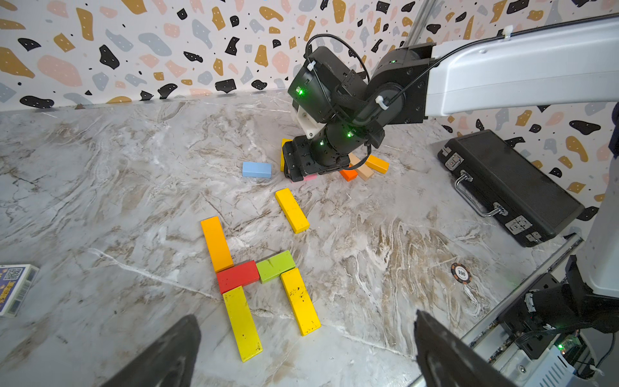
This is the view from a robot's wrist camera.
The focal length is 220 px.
Q1. Is the gripper currently to the right of the orange bar, so that it must move left?
A1. yep

Q2. the depth at the orange bar? Use a full sentence.
A2. From the look of it, the orange bar is 0.359 m from the camera.

